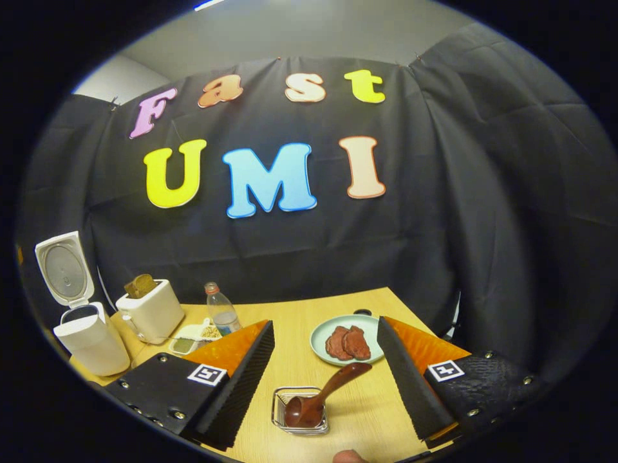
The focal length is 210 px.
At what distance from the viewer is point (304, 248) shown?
77.6 centimetres

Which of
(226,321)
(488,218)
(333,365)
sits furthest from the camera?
(488,218)

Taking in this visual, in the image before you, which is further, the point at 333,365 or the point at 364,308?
the point at 364,308

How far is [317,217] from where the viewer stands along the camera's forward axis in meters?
0.77

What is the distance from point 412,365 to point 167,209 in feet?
3.13

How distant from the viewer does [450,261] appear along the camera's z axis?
67.5 centimetres

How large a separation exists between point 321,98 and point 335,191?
1.679ft

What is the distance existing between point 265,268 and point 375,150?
70.0 centimetres

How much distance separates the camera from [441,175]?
735mm

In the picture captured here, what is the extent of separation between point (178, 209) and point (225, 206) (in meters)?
0.23

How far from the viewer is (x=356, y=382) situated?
0.908ft

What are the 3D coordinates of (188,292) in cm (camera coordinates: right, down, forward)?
(-53.9, 30.4, 77.0)

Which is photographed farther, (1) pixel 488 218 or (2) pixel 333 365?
(1) pixel 488 218

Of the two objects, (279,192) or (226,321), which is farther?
(279,192)

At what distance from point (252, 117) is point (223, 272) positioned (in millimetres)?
741

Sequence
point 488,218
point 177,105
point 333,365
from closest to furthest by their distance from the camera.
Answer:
point 333,365
point 488,218
point 177,105

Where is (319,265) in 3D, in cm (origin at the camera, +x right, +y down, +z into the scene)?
(4.0, 14.9, 78.2)

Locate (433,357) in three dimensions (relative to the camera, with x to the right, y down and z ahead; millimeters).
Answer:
(62, 73, 72)

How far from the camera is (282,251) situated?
2.539ft

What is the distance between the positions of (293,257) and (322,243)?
12.5cm

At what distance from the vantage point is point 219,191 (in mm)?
745

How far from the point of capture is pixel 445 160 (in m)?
0.69

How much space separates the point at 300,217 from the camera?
767mm
